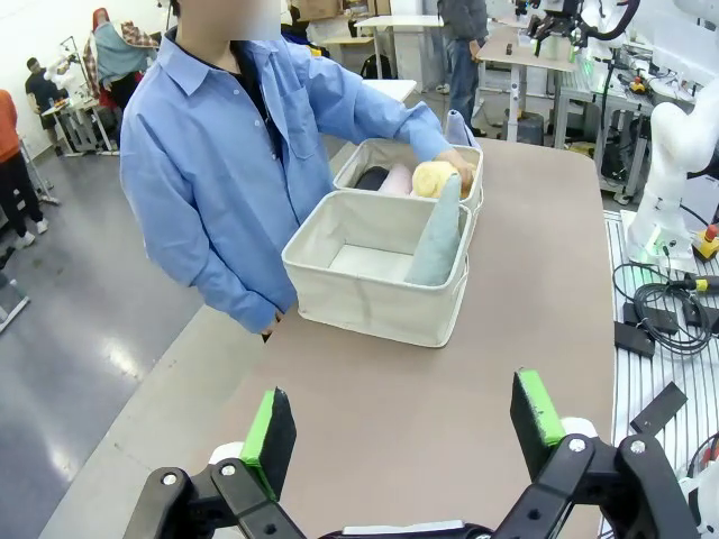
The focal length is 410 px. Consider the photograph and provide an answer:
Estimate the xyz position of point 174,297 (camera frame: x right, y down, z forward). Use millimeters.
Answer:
(-1041, 132, 2154)

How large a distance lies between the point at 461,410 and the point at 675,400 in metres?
0.499

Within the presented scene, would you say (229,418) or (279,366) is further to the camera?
(279,366)

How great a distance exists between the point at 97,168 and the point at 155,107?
13.768 feet

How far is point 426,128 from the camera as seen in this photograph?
80.1cm

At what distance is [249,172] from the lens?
0.649 metres

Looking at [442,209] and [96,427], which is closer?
[442,209]

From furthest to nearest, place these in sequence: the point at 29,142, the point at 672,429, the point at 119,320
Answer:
the point at 29,142
the point at 119,320
the point at 672,429

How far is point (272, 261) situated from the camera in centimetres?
74.4

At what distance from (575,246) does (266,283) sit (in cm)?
65.0

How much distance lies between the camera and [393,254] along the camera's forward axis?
0.831 metres

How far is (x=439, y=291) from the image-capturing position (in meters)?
0.566

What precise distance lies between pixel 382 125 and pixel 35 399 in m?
2.299

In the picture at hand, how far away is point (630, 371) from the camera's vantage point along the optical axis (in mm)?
711

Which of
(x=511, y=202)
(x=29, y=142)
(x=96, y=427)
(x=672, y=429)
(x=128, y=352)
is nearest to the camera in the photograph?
(x=672, y=429)

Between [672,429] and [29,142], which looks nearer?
[672,429]

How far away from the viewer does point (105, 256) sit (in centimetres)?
254.9

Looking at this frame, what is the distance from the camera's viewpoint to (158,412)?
1.591 meters

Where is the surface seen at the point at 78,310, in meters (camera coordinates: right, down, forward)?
(-1.791, 0.235, 2.170)

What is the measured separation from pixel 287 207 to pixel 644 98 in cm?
244.4

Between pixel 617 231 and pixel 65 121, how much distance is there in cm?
548.1

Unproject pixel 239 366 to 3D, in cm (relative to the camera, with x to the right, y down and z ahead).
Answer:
(-52.7, 41.5, 173.4)

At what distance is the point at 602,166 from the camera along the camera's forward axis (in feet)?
7.969
